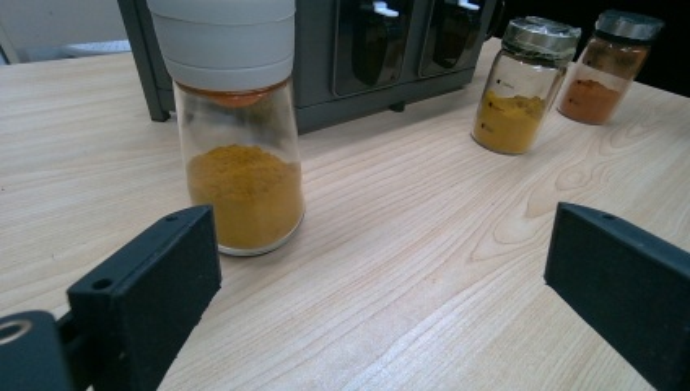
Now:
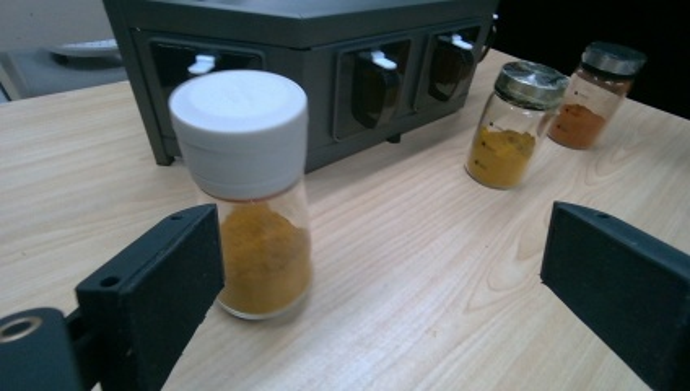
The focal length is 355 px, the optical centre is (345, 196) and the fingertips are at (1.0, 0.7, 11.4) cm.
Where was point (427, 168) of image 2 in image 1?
[431, 134]
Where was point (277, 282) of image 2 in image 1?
[261, 207]
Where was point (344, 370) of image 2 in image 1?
[331, 310]
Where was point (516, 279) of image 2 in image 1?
[525, 234]
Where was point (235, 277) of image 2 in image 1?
[215, 198]
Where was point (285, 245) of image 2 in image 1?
[272, 173]
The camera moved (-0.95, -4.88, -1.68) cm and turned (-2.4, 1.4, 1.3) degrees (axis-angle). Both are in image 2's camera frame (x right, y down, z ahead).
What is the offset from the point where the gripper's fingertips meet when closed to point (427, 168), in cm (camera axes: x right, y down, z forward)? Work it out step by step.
Match in image 1: (431, 134)
Lens distortion: small
Without the rotation = (431, 134) rotated by (2.4, -1.4, -1.3) degrees = (421, 117)
Shift in y = 117 − 168 = -51 px
Pixels from centre = 117 − 196 = -79 px
Depth = (focal length × move down − pixels from centre × move ahead) ÷ shift = (355 × (-4.88) − (-79) × (-1.68)) ÷ (-51) = (-1732.4 − 132.72) ÷ (-51) = -1865.12 ÷ (-51) = 36.6 cm
Right of the camera = (x − centre x) × depth ÷ focal length = (427 − 345) × 36.6 ÷ 355 = 8.5 cm
Down from the camera = (y − centre y) × depth ÷ focal length = (168 − 196) × 36.6 ÷ 355 = -2.9 cm
From the fingertips = (right, down, depth) − fingertips = (8.5, -2.9, 36.6) − (1.0, 0.7, 11.4) = (7.5, -3.6, 25.2) cm
Between the fingers? no
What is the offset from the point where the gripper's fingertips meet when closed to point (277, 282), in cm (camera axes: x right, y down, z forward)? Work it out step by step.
Match in image 1: (261, 207)
Lens distortion: small
Without the rotation = (261, 207) rotated by (2.4, -1.4, -1.3) degrees = (252, 194)
Shift in y = 194 − 282 = -88 px
Pixels from centre = 194 − 196 = -2 px
Depth = (focal length × move down − pixels from centre × move ahead) ÷ shift = (355 × (-4.88) − (-2) × (-1.68)) ÷ (-88) = (-1732.4 − 3.36) ÷ (-88) = -1735.76 ÷ (-88) = 19.7 cm
Right of the camera = (x − centre x) × depth ÷ focal length = (277 − 345) × 19.7 ÷ 355 = -3.8 cm
Down from the camera = (y − centre y) × depth ÷ focal length = (282 − 196) × 19.7 ÷ 355 = 4.8 cm
From the fingertips = (right, down, depth) − fingertips = (-3.8, 4.8, 19.7) − (1.0, 0.7, 11.4) = (-4.8, 4.1, 8.3) cm
Between the fingers? no
